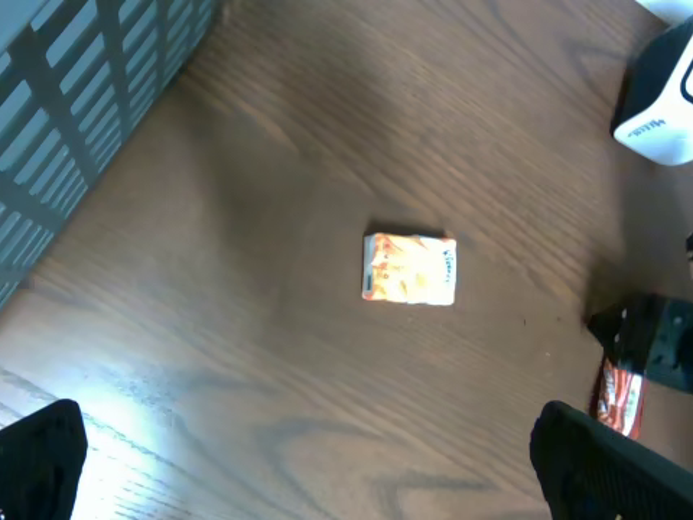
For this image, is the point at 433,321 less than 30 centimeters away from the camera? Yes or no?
No
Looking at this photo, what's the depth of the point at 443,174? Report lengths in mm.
433
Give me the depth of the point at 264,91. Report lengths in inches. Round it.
15
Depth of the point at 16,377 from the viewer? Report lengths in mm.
306
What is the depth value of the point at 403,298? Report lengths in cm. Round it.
38
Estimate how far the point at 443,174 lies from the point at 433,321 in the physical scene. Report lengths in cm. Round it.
13
